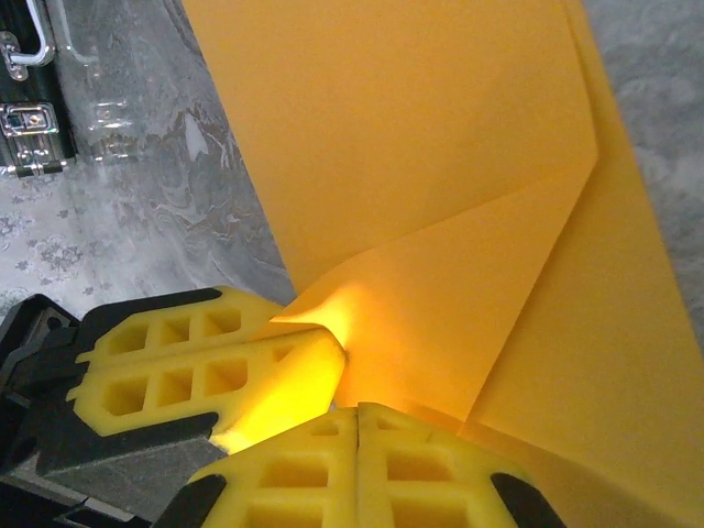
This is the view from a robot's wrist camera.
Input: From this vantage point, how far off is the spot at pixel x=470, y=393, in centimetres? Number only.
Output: 8.8
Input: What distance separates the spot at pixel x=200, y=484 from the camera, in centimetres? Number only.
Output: 6.2
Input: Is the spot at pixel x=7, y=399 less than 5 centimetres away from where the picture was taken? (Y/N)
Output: N.
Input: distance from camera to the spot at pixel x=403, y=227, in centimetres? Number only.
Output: 9.0
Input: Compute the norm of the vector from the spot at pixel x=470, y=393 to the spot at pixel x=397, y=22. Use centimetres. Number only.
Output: 7.2
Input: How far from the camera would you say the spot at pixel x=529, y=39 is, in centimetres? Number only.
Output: 6.0
